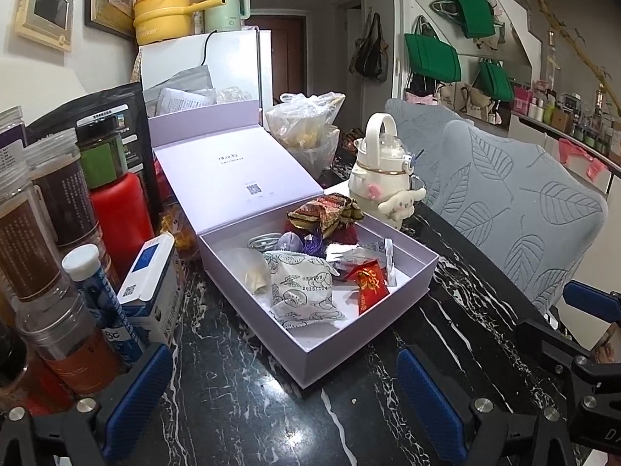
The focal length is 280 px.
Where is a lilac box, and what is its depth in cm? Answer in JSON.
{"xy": [236, 182], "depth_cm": 41.7}
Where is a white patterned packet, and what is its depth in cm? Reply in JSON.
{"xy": [300, 278], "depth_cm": 28.2}
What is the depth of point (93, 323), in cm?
20.3
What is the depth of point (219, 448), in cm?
19.9
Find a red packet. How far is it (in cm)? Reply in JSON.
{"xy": [368, 275], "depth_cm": 30.9}
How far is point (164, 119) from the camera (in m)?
0.411
